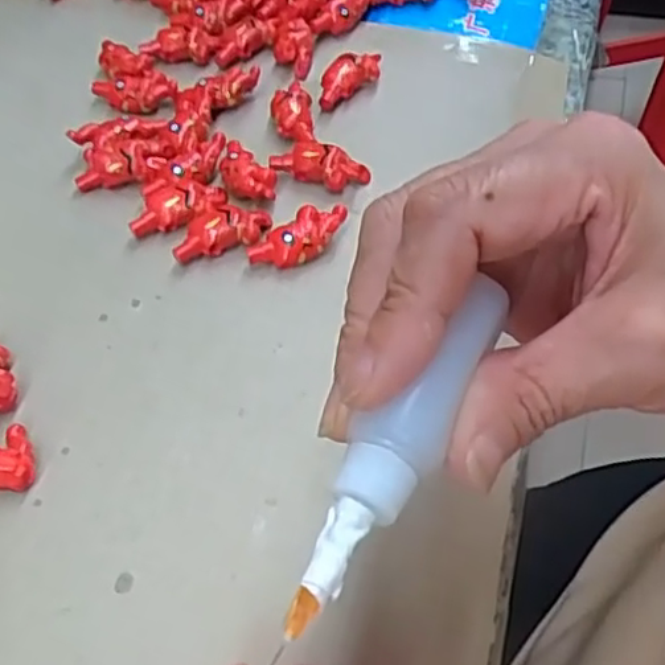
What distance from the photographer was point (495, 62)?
0.399 metres

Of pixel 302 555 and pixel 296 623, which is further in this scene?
pixel 302 555

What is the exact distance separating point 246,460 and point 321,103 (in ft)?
0.589

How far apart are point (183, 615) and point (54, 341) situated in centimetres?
11.6

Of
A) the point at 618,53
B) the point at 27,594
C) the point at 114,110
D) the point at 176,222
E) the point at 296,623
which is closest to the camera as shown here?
the point at 296,623

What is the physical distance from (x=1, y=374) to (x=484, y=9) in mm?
303

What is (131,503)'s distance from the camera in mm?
270

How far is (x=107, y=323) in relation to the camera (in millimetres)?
310

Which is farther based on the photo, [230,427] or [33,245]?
[33,245]

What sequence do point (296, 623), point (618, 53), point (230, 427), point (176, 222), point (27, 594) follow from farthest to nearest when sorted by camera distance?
point (618, 53)
point (176, 222)
point (230, 427)
point (27, 594)
point (296, 623)

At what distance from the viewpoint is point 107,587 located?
0.836 ft

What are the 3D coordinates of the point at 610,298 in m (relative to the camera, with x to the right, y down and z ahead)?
(0.063, -0.008, 0.179)

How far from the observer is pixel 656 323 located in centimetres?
17.5

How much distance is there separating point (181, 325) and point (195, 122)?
0.338 feet

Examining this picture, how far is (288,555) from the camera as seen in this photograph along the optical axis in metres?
0.260

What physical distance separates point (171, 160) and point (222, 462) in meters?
0.141

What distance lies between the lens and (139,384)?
293 mm

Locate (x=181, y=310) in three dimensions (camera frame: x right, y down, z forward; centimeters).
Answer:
(-5.8, -0.9, 30.9)

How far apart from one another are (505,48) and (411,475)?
294 millimetres

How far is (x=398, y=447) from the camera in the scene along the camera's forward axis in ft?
0.570

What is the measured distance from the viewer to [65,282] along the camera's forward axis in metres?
0.320

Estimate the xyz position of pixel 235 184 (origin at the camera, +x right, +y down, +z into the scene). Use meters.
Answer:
(-0.041, -0.062, 0.335)

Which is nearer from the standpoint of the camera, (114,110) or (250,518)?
(250,518)
